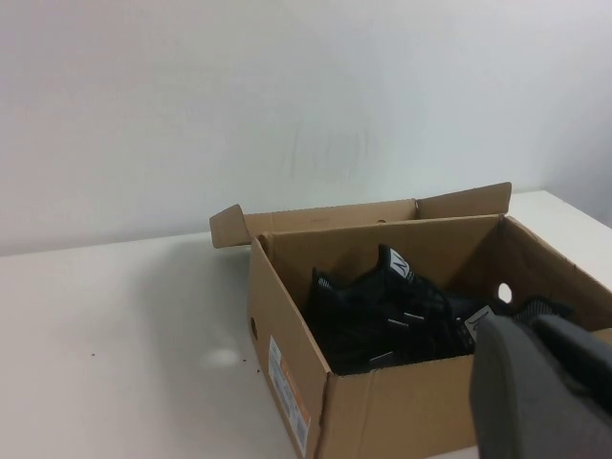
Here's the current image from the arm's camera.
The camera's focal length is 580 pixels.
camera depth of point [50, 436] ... 506 millimeters
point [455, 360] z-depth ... 461 millimeters
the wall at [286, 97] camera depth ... 768 millimeters
